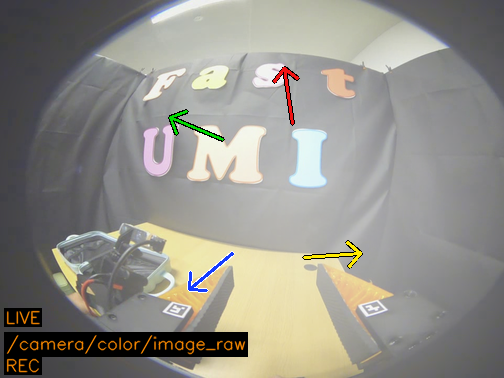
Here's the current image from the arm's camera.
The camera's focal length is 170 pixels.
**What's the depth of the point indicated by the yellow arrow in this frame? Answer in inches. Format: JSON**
{"answer_in": 29.0}

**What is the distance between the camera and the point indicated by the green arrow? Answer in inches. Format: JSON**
{"answer_in": 33.5}

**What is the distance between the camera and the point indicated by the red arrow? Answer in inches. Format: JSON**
{"answer_in": 30.6}

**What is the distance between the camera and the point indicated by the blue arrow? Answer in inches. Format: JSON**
{"answer_in": 3.9}

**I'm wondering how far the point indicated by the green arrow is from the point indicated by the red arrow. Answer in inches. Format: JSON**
{"answer_in": 30.2}

